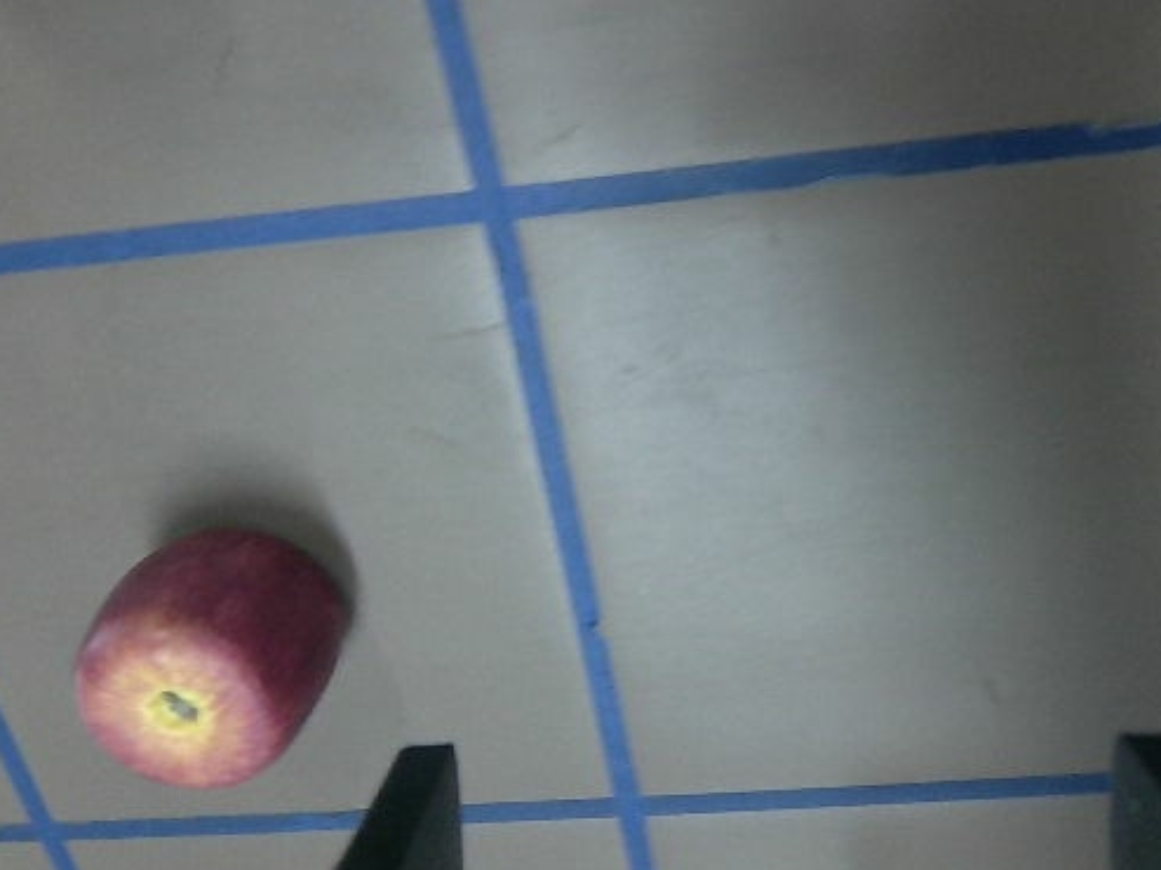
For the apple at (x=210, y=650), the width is 7 cm.
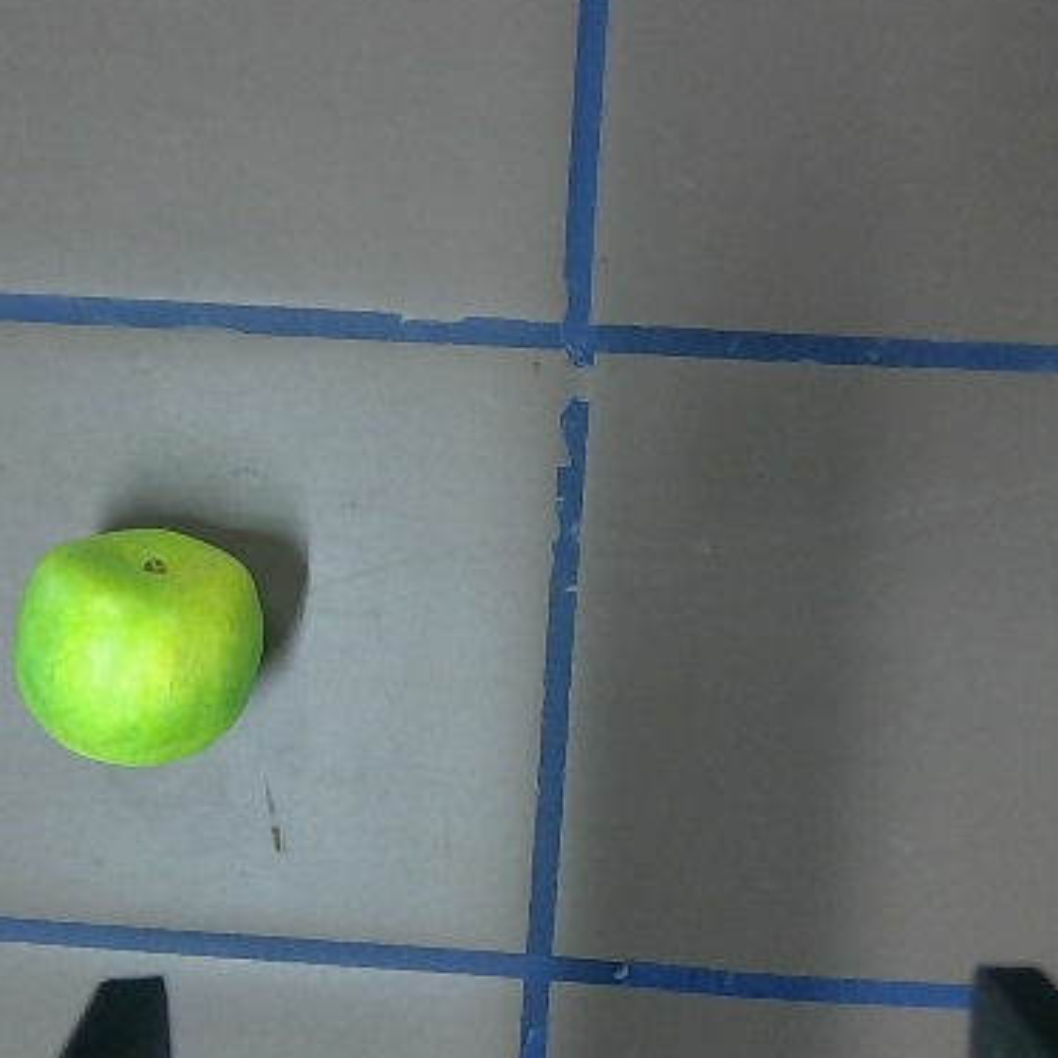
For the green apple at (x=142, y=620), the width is 8 cm.
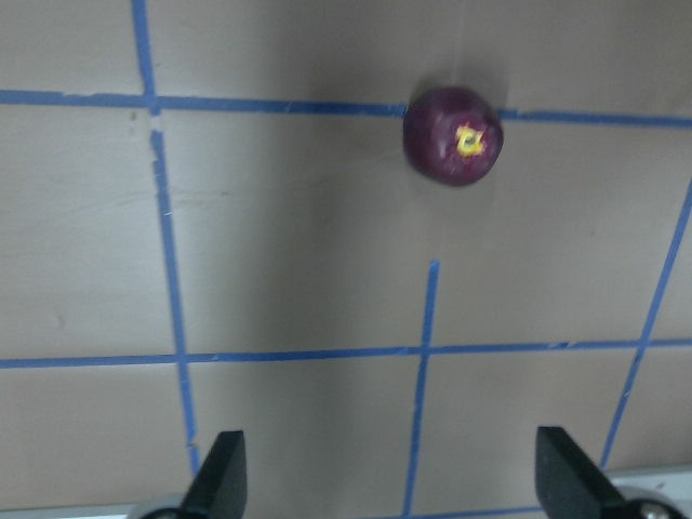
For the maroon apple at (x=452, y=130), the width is 8 cm.
